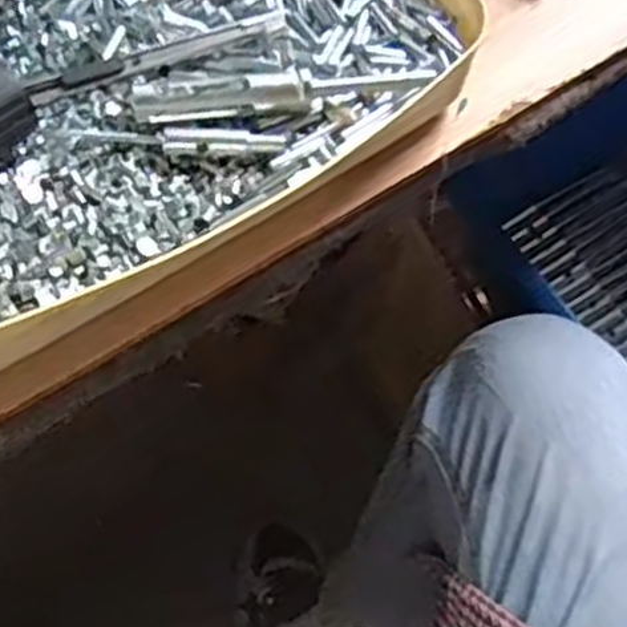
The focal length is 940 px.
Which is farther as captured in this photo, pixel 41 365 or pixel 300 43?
pixel 300 43

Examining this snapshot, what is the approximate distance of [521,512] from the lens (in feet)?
1.707

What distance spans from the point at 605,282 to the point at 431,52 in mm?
379

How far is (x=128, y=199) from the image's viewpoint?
0.380 metres

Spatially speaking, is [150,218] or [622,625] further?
[622,625]

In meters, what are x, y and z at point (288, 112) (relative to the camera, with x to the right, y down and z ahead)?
(-0.011, -0.086, 0.405)

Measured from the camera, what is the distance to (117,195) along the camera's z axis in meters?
0.380

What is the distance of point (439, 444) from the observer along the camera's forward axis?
0.574 meters

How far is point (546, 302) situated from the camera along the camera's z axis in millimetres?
657

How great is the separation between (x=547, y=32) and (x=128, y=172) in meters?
0.242

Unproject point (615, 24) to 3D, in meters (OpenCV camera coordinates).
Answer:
(0.157, -0.151, 0.503)

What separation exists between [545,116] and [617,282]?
0.316m

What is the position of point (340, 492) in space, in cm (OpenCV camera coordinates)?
(2.8, 18.6, 96.8)

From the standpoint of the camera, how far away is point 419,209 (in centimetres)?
83.1

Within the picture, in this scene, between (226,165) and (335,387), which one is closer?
(226,165)

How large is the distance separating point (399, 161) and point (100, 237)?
0.160 metres

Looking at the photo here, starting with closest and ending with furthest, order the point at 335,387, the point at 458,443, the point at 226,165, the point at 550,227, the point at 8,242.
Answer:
1. the point at 8,242
2. the point at 226,165
3. the point at 458,443
4. the point at 550,227
5. the point at 335,387

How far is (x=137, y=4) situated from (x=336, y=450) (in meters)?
0.593

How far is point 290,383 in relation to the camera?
3.161 ft

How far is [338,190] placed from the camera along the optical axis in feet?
1.472

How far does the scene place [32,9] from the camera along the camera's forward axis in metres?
0.460

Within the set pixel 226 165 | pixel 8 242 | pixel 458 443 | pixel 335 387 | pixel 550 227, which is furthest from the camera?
pixel 335 387
